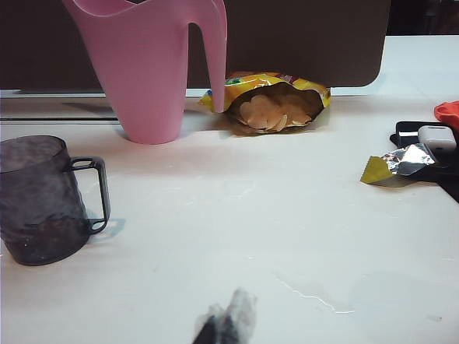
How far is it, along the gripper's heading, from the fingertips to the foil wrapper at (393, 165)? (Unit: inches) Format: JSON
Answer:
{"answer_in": 12.1}
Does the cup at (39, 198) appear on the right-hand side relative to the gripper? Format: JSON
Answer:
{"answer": false}
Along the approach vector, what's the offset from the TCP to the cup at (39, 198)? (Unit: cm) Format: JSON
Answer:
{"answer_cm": 18.1}
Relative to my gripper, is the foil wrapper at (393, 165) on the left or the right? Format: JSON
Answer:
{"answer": "right"}
